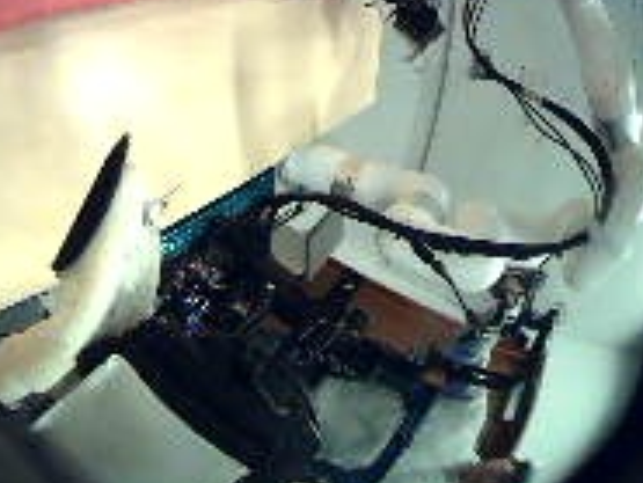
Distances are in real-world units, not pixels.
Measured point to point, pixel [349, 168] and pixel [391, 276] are 147.7 cm apart.
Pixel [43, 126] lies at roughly 12.2 cm from the camera.
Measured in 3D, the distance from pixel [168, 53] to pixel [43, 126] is 14.0 cm.
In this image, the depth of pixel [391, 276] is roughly 185.0 cm.
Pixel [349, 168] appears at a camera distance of 47.8 cm.
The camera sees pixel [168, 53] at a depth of 17.6 cm.
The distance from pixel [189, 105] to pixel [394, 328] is 177.2 cm.
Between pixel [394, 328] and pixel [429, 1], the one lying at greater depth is pixel [394, 328].
